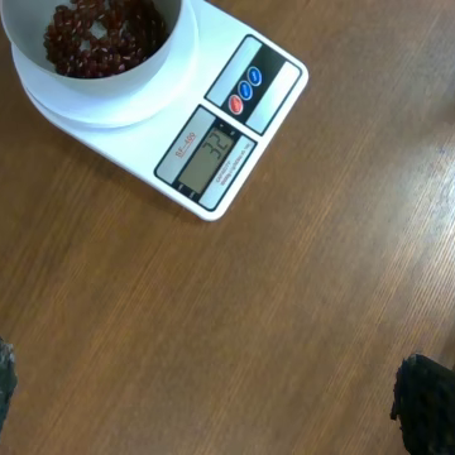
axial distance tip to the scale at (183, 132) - 25.0 cm.
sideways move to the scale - Left: 2.2 cm.
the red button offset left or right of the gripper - Right: 1.8 cm.
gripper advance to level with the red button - 26.9 cm.
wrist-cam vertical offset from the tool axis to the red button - Up: 1.9 cm.
